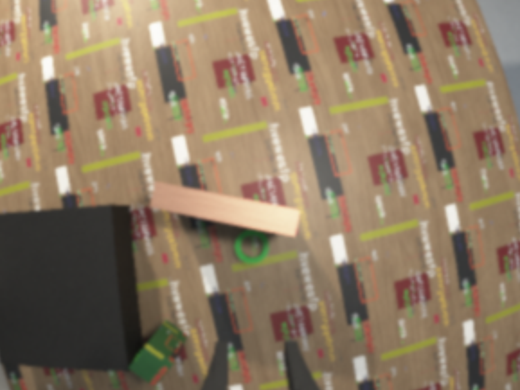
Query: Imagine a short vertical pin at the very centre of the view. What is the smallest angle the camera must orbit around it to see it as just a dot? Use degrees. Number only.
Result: 3
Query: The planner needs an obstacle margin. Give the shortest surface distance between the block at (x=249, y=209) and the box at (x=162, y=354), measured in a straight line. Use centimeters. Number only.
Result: 16.2
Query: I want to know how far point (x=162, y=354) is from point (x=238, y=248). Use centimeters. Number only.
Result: 17.8
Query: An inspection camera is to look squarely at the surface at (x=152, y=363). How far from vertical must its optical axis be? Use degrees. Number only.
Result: 1
